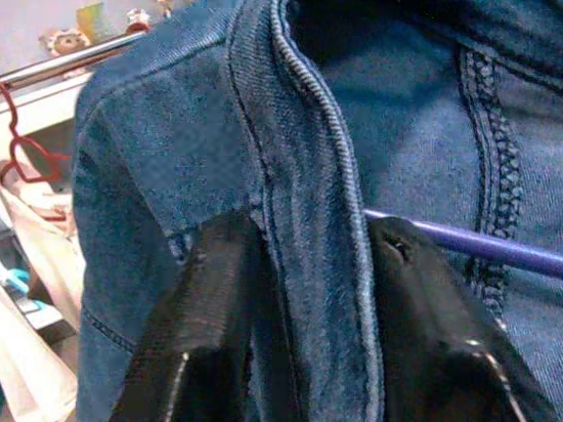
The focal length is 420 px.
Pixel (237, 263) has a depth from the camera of 0.075 m.
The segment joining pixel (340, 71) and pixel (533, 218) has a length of 0.065 m.
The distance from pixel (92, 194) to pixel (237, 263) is 0.073 m.
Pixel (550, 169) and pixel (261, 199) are 0.081 m apart.
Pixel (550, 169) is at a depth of 0.115 m.
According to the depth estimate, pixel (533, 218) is 0.112 m from the camera.
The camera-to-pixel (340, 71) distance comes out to 0.115 m.
